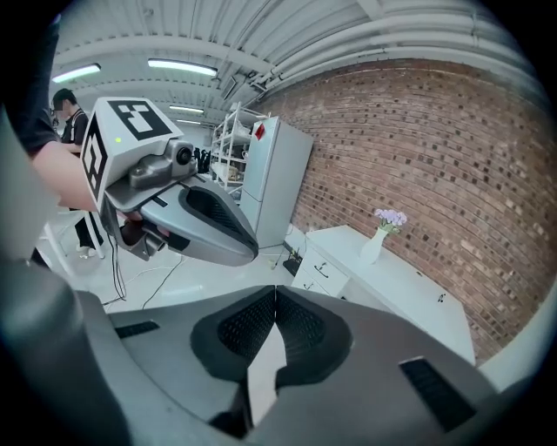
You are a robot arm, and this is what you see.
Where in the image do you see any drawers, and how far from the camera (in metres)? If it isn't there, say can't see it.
<325, 273>, 0.77 m
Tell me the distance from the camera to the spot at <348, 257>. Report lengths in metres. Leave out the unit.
0.69
